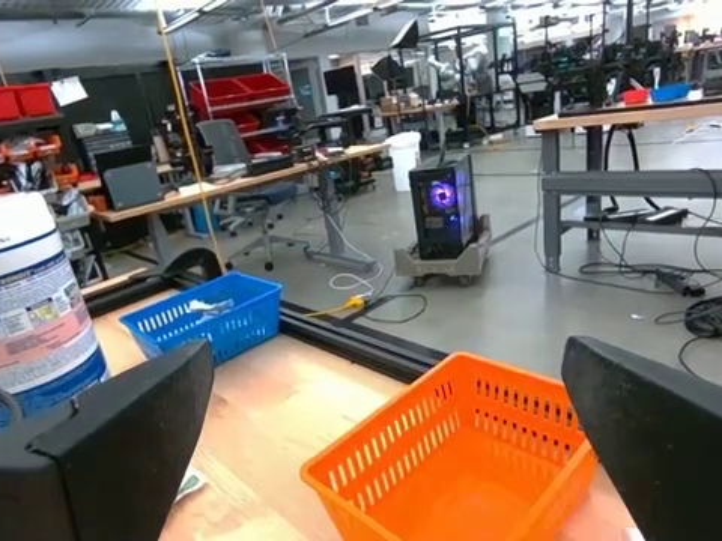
Operator: State whether the orange tray near (465, 465) appears left or right of the gripper.
Robot: right
Operator: Depth of the orange tray near (465, 465) from the viewer (centimetres)?
Robot: 32.2 centimeters
